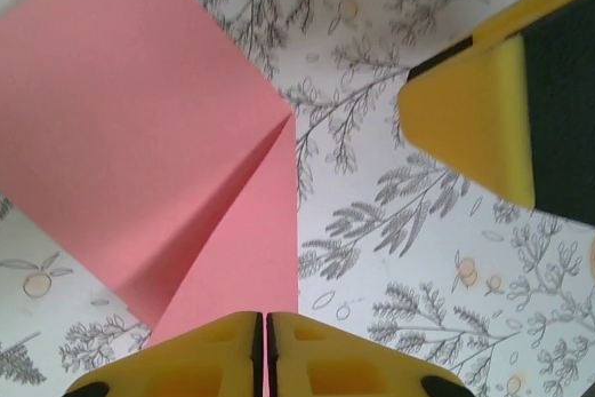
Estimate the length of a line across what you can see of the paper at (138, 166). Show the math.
Physical size: about 9.6 cm
Opposite edges: (55, 240), (253, 67)
Apparent size = sqrt((253 - 55)^2 + (240 - 67)^2) = 263 px
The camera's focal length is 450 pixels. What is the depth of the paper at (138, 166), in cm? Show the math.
Distance from the camera = focal length * physical size / apparent size = 450 * 9.6 / 263 = 16.4 cm
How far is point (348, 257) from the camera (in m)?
0.190
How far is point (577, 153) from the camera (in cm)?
8.5
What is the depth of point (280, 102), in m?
0.179
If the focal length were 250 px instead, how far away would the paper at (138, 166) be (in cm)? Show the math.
Distance from the camera = focal length * physical size / apparent size = 250 * 9.6 / 263 = 9.1 cm
